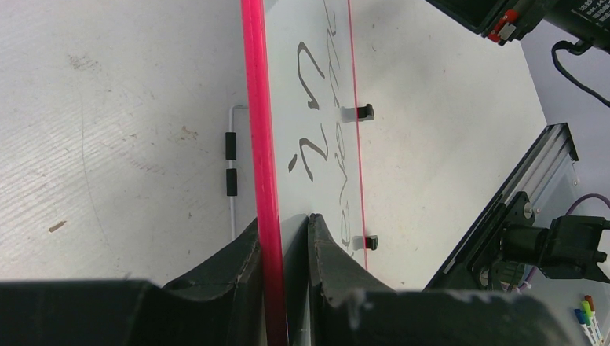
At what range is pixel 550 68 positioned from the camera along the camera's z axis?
64.1 cm

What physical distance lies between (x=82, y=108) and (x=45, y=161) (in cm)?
4.9

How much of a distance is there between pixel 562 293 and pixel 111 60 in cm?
88.2

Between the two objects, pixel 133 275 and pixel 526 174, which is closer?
pixel 133 275

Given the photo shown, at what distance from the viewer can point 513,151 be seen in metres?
0.597

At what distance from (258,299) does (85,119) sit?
0.254 m

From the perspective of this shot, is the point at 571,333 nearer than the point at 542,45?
No

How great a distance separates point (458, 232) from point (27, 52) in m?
0.544

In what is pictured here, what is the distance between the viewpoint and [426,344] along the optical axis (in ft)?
0.098

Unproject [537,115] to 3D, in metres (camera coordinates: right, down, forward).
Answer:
(0.439, -0.108, 0.642)

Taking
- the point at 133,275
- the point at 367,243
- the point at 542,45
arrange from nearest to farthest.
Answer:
the point at 133,275 < the point at 367,243 < the point at 542,45

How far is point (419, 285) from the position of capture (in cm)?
47.1

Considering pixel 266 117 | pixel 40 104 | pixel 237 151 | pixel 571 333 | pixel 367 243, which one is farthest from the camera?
pixel 571 333

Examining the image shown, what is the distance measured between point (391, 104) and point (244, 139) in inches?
8.25

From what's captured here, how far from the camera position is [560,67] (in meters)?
0.626

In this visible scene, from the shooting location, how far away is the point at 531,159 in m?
0.628

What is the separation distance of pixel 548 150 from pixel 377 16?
0.472 meters

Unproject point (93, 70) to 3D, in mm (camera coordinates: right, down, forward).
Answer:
(-170, -83, 272)

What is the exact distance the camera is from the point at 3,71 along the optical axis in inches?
9.55

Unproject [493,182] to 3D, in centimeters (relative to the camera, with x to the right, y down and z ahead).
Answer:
(31.3, 1.5, 56.5)

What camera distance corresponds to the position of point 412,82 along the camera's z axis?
1.522 ft

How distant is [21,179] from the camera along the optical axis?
0.247m

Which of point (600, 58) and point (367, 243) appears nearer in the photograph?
point (367, 243)
